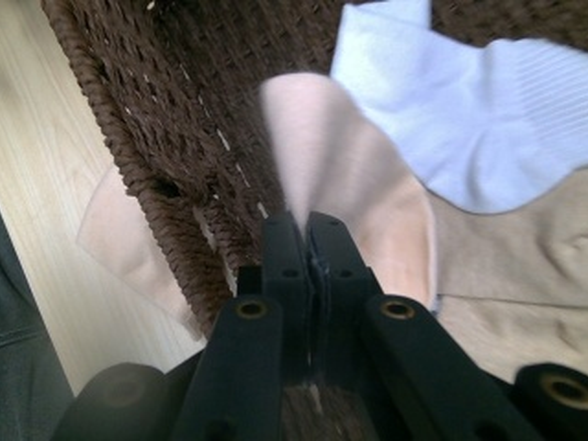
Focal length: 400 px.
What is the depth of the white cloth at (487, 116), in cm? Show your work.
Real size ≈ 8.3 cm
Edge pixels: (459, 205), (511, 41)
Size in the image = √((511 - 459)² + (205 - 41)²) = 172 px
Depth = focal length × real size / size in the image = 400 × 8.3 / 172 = 19.3 cm
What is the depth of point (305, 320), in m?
0.08
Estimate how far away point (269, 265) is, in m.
0.09
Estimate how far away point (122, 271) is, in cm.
23.5
